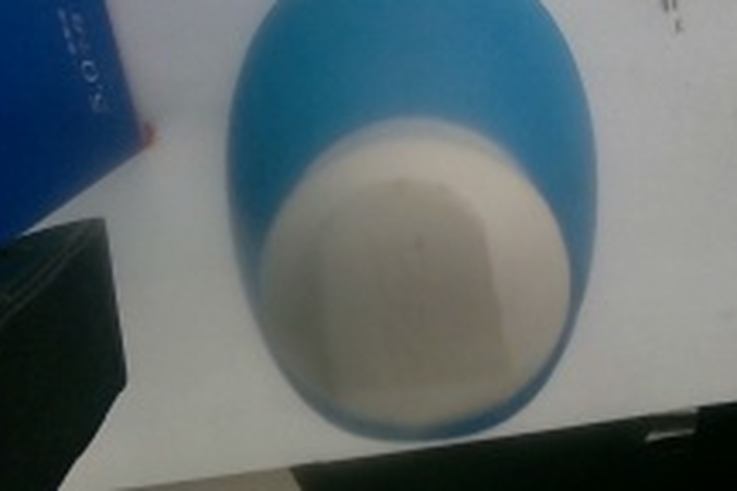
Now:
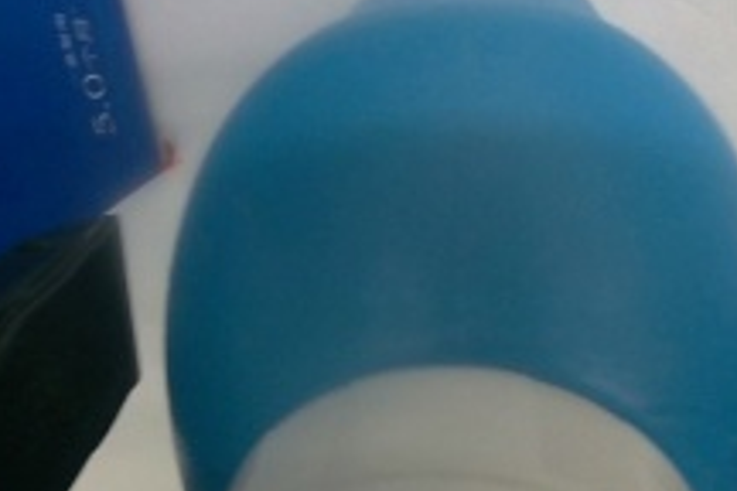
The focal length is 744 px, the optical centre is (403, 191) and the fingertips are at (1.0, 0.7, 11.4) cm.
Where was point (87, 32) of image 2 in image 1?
[81, 25]
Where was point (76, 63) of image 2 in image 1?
[75, 50]
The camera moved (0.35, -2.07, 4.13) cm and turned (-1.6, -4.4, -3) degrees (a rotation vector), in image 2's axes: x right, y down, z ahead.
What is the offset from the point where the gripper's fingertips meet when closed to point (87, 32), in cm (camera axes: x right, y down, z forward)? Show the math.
In image 1: (81, 25)
Lens distortion: small
With the camera's turn undone = (81, 25) rotated by (1.6, 4.4, 3) degrees = (154, -7)
Disparity in x = 154 − 87 = 67 px
Pixels from centre = 154 − 403 = -249 px
Depth = (focal length × move right − pixels from centre × move ahead) / disparity = (744 × 0.35 − (-249) × 4.13) / 67 = (260.4 − (-1028.37)) / 67 = 1288.77 / 67 = 19.2 cm
Right of the camera = (x − centre x) × depth / focal length = (87 − 403) × 19.2 / 744 = -8.2 cm
Down from the camera = (y − centre y) × depth / focal length = (32 − 191) × 19.2 / 744 = -4.1 cm
Offset = (right, down, depth) − fingertips = (-8.2, -4.1, 19.2) − (1.0, 0.7, 11.4) = (-9.2, -4.8, 7.8) cm
Between the fingers? no
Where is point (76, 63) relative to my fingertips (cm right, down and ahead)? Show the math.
In image 1: (75, 50)
Lens distortion: small
With the camera's turn undone = (75, 50) rotated by (1.6, 4.4, 3) degrees = (147, 18)
Disparity in x = 147 − 76 = 71 px
Pixels from centre = 147 − 403 = -256 px
Depth = (focal length × move right − pixels from centre × move ahead) / disparity = (744 × 0.35 − (-256) × 4.13) / 71 = (260.4 − (-1057.28)) / 71 = 1317.68 / 71 = 18.6 cm
Right of the camera = (x − centre x) × depth / focal length = (76 − 403) × 18.6 / 744 = -8.2 cm
Down from the camera = (y − centre y) × depth / focal length = (63 − 191) × 18.6 / 744 = -3.2 cm
Offset = (right, down, depth) − fingertips = (-8.2, -3.2, 18.6) − (1.0, 0.7, 11.4) = (-9.2, -3.9, 7.2) cm
Between the fingers? no
